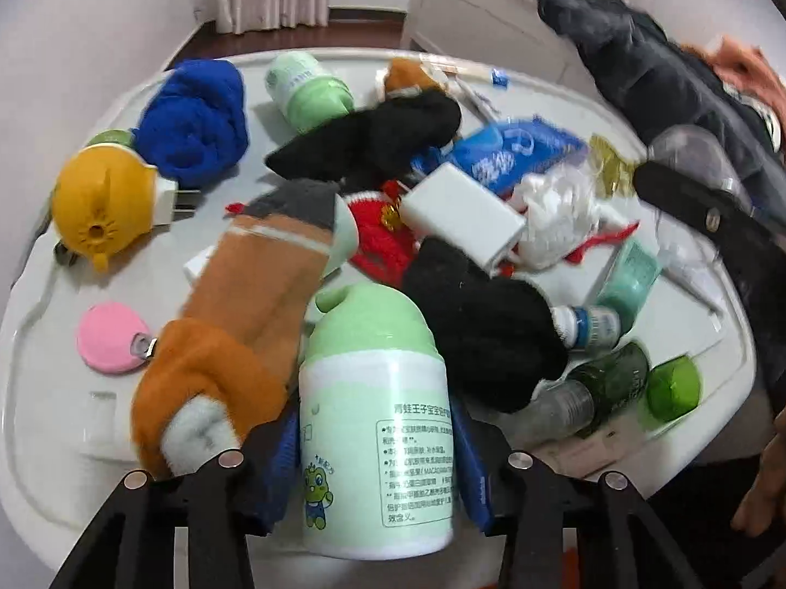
If the image were displayed upside down on a monitor, which of the green-capped lotion bottle at x=375, y=426 or the brown sock at x=245, y=311 would a viewer see further up the screen?
the green-capped lotion bottle
Which has fewer pixel columns between it and the image's right edge: the green-capped lotion bottle at x=375, y=426 or the brown sock at x=245, y=311?
the green-capped lotion bottle
Sorting the brown sock at x=245, y=311 and the green-capped lotion bottle at x=375, y=426 by pixel x in descending order, which comes first, the brown sock at x=245, y=311 or the green-capped lotion bottle at x=375, y=426?
the green-capped lotion bottle
